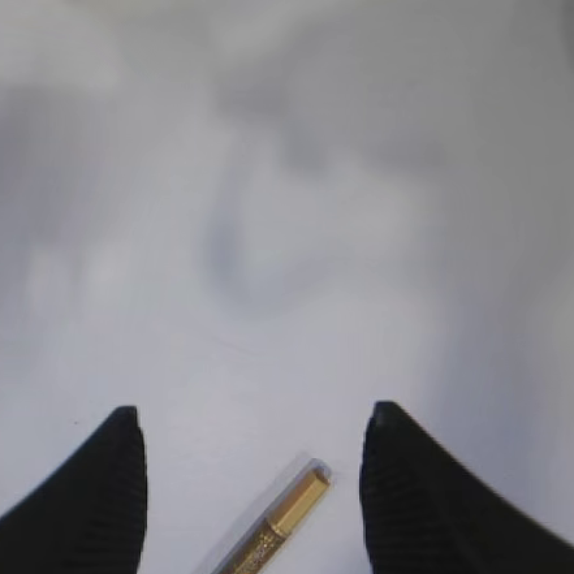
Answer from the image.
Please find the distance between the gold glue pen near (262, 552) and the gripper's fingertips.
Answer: Approx. 208mm.
